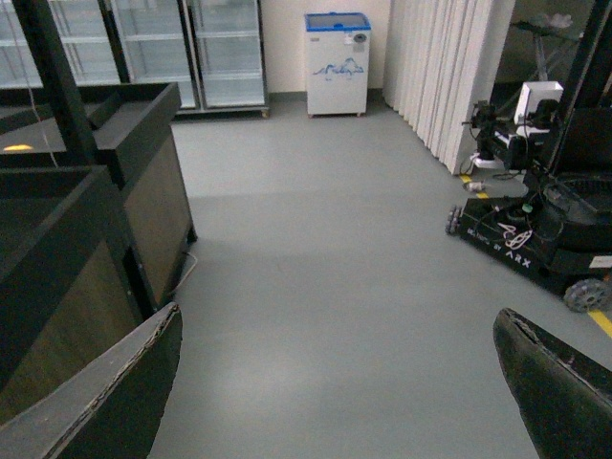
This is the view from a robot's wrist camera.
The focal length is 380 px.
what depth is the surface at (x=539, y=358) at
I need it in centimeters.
8.2 centimeters.
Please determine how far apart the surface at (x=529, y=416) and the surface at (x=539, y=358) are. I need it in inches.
0.6 inches.
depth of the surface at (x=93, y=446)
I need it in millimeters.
65 millimeters.
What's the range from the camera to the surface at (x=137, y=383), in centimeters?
7.7 centimeters.
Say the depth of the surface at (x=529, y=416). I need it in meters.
0.086 meters.
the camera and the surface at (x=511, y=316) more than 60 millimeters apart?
Yes.
